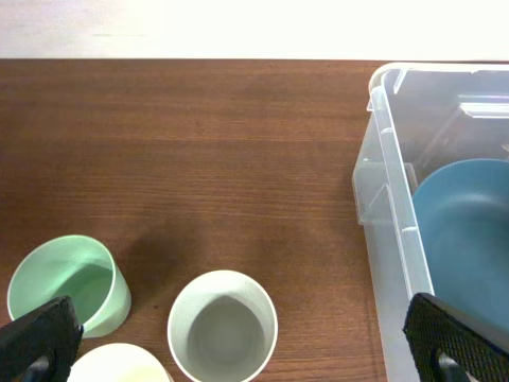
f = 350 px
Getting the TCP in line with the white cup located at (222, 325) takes 0.021 m left and 0.177 m down.
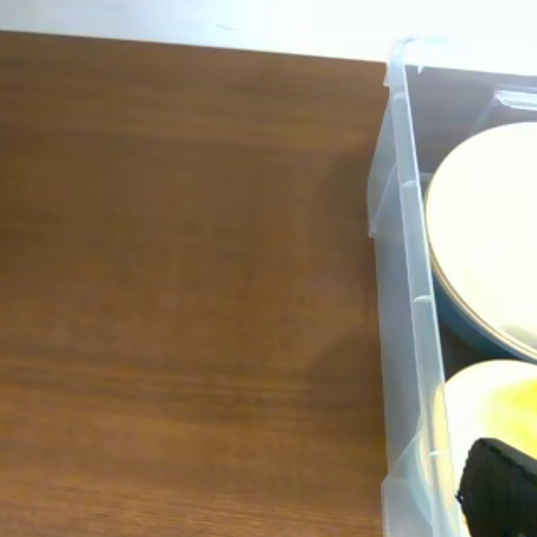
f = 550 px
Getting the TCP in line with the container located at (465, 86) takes 0.194 m right and 0.022 m up.
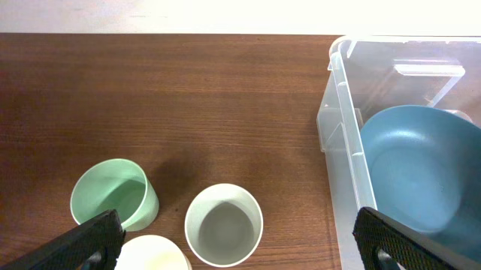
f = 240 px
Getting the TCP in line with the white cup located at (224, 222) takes 0.021 m left and 0.167 m down.
